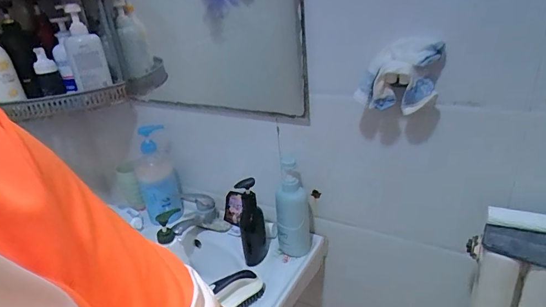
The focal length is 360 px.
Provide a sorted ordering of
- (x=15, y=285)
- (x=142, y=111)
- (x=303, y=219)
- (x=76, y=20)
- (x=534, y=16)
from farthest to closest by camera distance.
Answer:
(x=142, y=111) > (x=76, y=20) > (x=303, y=219) > (x=534, y=16) > (x=15, y=285)

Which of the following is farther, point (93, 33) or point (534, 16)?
point (93, 33)

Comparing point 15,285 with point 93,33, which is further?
point 93,33

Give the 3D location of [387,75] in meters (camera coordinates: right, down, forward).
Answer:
(0.182, -0.123, 0.563)

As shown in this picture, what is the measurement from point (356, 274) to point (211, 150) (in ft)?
1.545

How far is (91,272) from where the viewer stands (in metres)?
0.215

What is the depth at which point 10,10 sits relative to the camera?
0.885m

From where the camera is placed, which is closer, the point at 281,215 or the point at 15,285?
the point at 15,285

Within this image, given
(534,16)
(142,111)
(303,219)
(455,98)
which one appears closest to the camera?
(534,16)

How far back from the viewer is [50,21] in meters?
0.905

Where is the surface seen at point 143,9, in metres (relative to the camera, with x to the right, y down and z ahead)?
(-0.545, -0.610, 1.549)

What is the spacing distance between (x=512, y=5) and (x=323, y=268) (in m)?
0.696

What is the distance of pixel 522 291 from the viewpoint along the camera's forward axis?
542 mm

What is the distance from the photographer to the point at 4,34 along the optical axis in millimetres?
882

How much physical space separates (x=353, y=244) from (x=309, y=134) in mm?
280

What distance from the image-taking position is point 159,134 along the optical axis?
95.9cm

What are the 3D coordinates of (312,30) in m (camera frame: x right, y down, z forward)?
(0.105, -0.326, 0.946)

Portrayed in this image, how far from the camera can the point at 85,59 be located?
0.888 m

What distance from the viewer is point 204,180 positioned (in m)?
0.983

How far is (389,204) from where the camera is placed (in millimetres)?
789

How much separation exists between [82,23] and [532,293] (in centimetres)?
103.6

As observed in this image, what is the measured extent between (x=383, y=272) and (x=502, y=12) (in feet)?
1.946

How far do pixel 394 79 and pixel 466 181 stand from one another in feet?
0.948
